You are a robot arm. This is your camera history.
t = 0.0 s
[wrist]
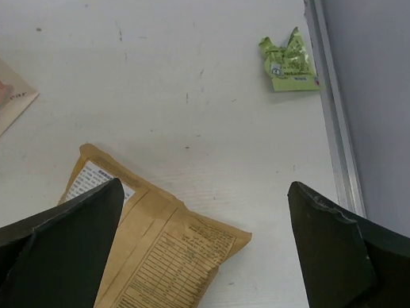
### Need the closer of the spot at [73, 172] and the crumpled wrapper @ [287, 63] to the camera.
the spot at [73, 172]

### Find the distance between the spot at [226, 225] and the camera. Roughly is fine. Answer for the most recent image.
0.34 m

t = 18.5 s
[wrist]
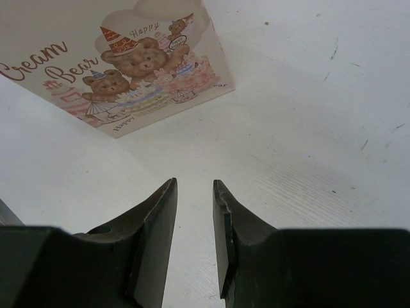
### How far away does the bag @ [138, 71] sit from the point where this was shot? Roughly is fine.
0.27 m

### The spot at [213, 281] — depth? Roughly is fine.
0.31 m

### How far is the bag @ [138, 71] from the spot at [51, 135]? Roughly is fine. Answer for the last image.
0.28 m

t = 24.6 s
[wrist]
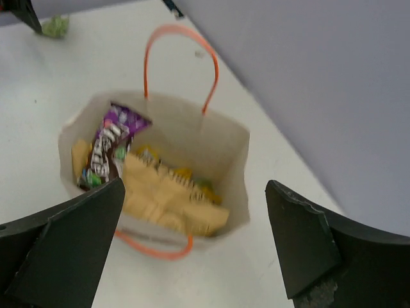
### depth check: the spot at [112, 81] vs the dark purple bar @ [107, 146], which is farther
the spot at [112, 81]

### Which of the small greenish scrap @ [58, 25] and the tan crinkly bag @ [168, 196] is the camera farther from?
the small greenish scrap

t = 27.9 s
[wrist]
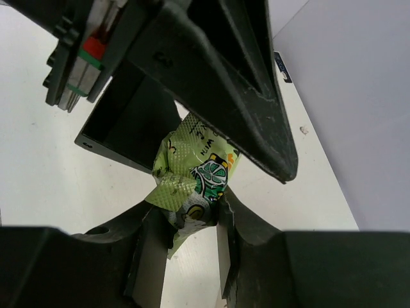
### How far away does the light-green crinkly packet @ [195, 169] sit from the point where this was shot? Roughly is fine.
0.12 m

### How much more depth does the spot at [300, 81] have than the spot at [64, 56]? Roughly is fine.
0.65 m

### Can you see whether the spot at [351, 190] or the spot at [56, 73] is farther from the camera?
the spot at [351, 190]

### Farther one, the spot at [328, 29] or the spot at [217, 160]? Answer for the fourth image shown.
the spot at [328, 29]

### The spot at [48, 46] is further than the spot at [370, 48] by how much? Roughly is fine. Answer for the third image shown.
0.21 m

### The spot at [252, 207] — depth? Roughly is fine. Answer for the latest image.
0.49 m

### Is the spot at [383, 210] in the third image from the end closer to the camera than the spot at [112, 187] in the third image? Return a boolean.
false

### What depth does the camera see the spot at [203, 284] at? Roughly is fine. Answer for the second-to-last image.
0.47 m

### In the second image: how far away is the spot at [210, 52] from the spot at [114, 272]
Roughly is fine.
0.27 m

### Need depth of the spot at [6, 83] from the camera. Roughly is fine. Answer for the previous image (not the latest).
0.56 m

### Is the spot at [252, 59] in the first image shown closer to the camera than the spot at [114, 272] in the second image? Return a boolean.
false

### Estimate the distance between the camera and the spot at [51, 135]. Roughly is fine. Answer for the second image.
0.45 m

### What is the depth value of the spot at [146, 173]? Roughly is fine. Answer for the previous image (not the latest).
0.32 m

